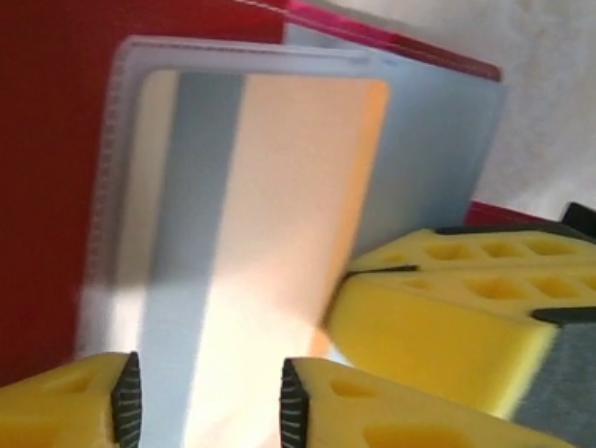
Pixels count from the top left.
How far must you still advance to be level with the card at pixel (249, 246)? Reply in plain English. Along the gripper's pointing direction, the card at pixel (249, 246) lies ahead of the fingertips by 0.025 m.
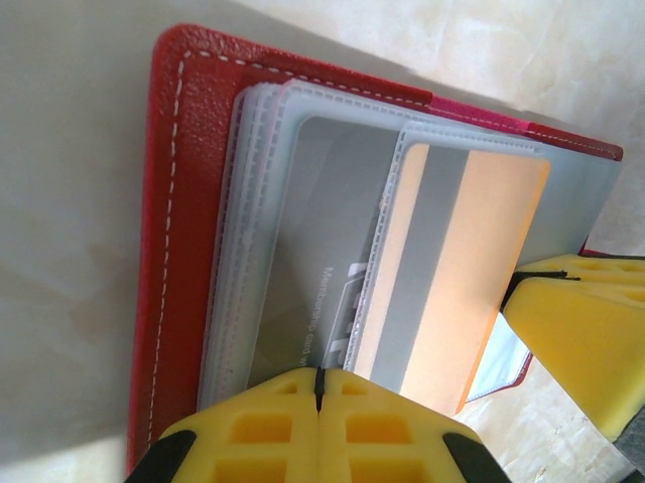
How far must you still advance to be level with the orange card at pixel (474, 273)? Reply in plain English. Along the gripper's pointing direction, the orange card at pixel (474, 273) lies ahead of the fingertips by 0.023 m.
